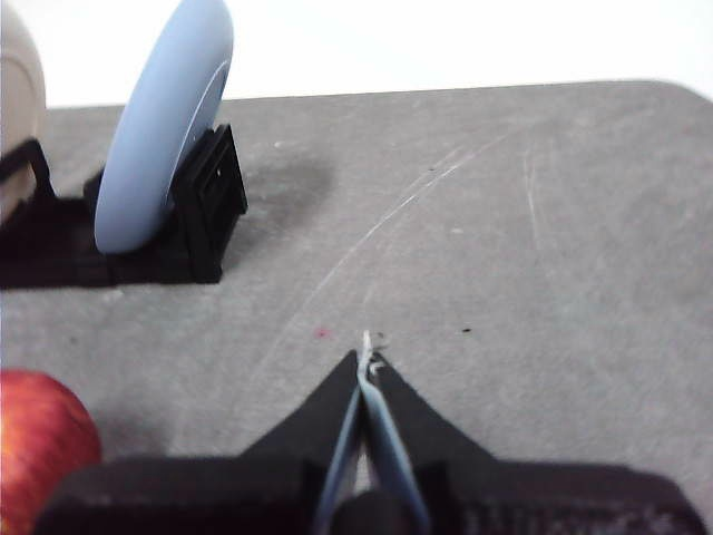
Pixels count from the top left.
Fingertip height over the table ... 117 millimeters
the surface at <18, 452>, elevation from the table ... 59 millimeters
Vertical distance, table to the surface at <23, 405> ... 64 millimeters
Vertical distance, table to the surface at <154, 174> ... 97 millimeters
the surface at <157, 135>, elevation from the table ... 120 millimeters
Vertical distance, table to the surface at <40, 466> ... 53 millimeters
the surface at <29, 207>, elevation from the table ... 26 millimeters
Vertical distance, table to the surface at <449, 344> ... 0 millimeters
